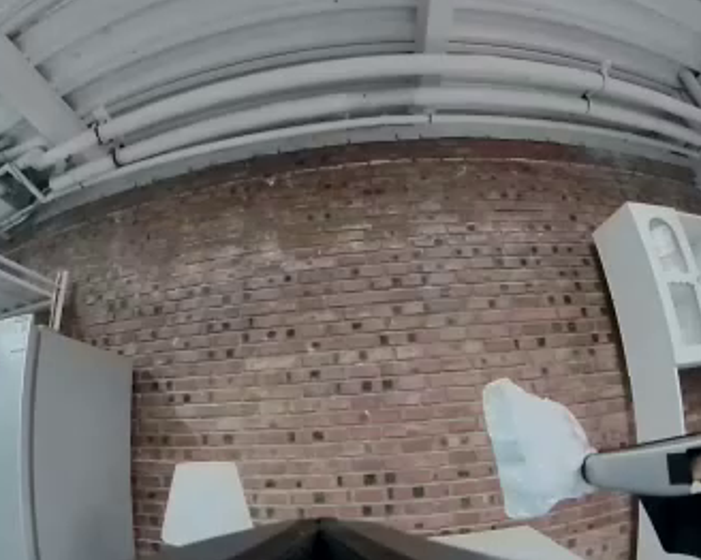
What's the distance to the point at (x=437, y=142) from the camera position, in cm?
Depth: 170.8 cm.
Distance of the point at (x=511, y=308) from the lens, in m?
1.307 m.
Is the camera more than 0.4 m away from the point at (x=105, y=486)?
yes
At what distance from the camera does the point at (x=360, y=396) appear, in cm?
The camera is 115.6 cm from the point at (x=360, y=396).
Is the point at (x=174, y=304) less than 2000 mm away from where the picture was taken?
yes
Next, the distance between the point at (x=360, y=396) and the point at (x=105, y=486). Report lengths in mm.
~1026 mm
